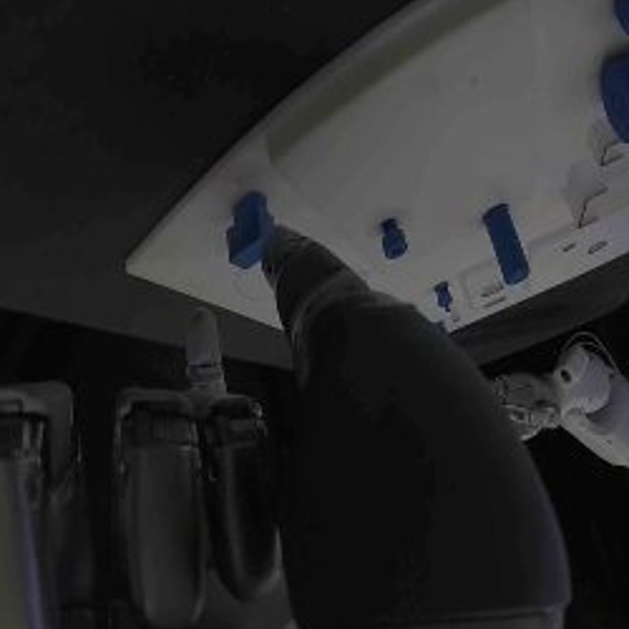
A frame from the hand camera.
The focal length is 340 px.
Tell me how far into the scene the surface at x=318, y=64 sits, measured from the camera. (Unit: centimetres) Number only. 12.3
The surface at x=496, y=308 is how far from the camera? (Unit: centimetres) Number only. 38.2
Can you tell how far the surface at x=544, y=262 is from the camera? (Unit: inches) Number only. 11.5
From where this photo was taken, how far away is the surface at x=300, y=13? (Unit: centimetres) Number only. 10.5
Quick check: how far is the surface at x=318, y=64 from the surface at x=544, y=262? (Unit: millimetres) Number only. 282
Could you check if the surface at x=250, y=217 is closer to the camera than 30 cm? Yes.
